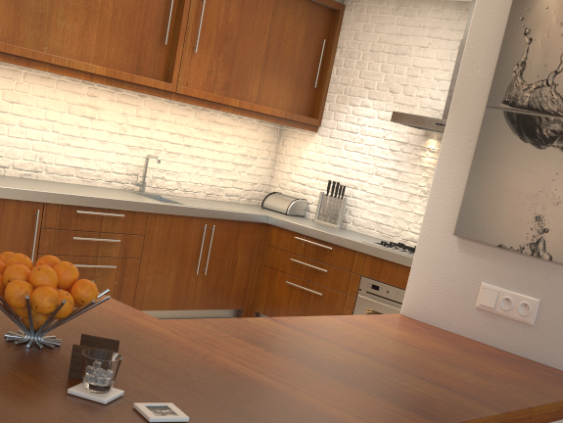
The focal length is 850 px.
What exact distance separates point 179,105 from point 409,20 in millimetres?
1963

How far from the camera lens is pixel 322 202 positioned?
752 centimetres

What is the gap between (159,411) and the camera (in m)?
1.84

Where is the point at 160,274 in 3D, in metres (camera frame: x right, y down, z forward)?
(-0.92, 0.48, 6.52)

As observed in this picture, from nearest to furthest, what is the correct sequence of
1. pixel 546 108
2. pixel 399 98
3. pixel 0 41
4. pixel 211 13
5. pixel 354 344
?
pixel 354 344 → pixel 546 108 → pixel 0 41 → pixel 211 13 → pixel 399 98

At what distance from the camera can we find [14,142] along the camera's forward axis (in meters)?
6.12

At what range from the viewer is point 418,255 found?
372cm

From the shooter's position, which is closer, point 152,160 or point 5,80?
point 5,80

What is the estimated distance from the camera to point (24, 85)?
6113 millimetres

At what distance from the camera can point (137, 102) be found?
22.4ft

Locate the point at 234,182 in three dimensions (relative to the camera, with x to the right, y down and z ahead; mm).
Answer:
(-417, -245, 7743)

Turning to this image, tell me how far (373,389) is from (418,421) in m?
0.25

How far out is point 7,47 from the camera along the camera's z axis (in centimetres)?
548

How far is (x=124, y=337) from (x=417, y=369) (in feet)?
3.19

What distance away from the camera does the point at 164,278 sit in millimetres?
6552

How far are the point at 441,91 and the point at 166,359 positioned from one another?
507 cm

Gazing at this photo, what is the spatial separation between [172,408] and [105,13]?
4.60m

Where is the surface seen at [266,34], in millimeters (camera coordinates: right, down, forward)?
(-116, -1368, 7091)

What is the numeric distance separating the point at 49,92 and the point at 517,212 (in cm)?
392

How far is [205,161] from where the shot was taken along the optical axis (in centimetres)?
744

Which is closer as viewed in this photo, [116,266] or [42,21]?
[42,21]

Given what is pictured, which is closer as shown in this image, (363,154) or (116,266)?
(116,266)

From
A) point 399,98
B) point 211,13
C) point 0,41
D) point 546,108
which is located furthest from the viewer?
point 399,98
